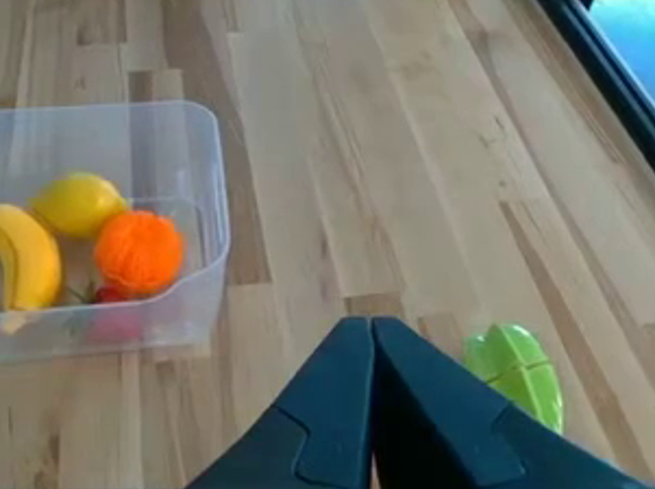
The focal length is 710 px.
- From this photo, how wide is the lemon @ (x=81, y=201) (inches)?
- About 1.7 inches across.
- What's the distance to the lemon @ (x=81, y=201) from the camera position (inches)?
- I'd estimate 17.6 inches.
